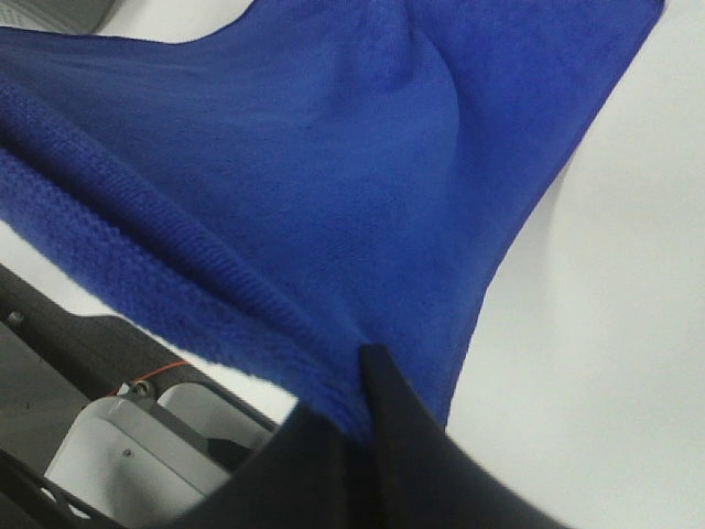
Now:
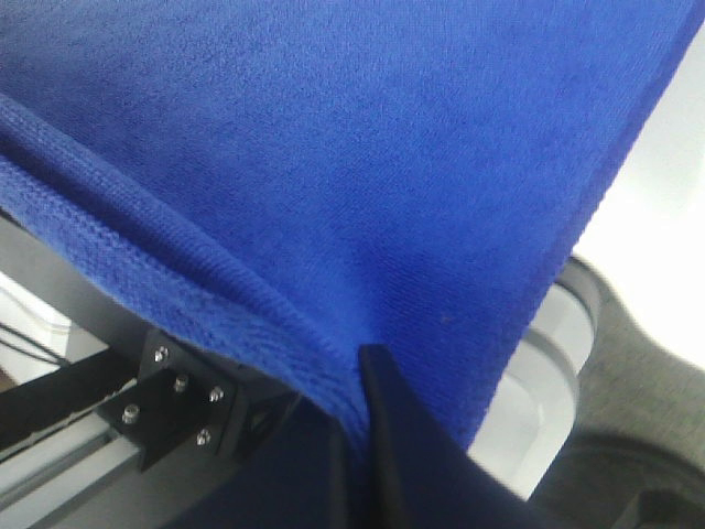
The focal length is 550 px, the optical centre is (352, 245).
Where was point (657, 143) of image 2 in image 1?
[481, 440]
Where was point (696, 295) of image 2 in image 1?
out of view
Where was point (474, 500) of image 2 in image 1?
on the gripper
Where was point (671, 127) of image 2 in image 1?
[488, 431]
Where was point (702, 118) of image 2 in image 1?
[505, 429]
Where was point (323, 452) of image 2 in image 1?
on the gripper
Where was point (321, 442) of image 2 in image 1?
on the gripper
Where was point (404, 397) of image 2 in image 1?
on the gripper
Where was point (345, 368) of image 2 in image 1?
on the gripper
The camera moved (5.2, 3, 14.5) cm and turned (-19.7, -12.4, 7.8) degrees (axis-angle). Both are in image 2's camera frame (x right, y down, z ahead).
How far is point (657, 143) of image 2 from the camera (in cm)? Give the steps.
Match in image 1: (481, 440)
Lens distortion: small
Corrected for the turn = (481, 440) rotated by (19.7, 12.4, -7.8) degrees = (619, 223)
Parallax in y = 223 − 143 = 80 px
Pixels from centre = 223 − 245 = -22 px
Depth = (focal length × move down − pixels from centre × move ahead) ÷ parallax = (550 × 3 − (-22) × 14.5) ÷ 80 = (1650 − (-319)) ÷ 80 = 1969 ÷ 80 = 24.6 cm
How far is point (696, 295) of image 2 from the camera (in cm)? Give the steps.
Match in image 1: out of view, so can't triangulate
Depth ≈ 26.3 cm
